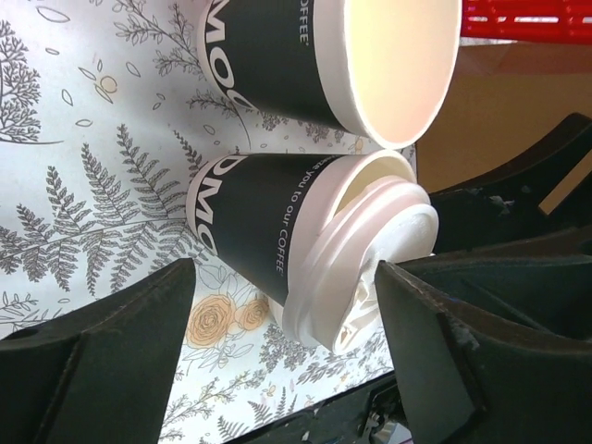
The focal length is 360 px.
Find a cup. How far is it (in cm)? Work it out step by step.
Position in the image: (376, 64)
Endpoints: (204, 74), (451, 74)
Apparent size = 451 - 204 = 247 px
Actual size ≈ 12.5 cm
Depth = focal length · actual size / apparent size = 360 · 12.5 / 247 = 18.2 cm
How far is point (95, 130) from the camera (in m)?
0.170
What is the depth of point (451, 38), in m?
0.163
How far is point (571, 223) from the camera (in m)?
0.181
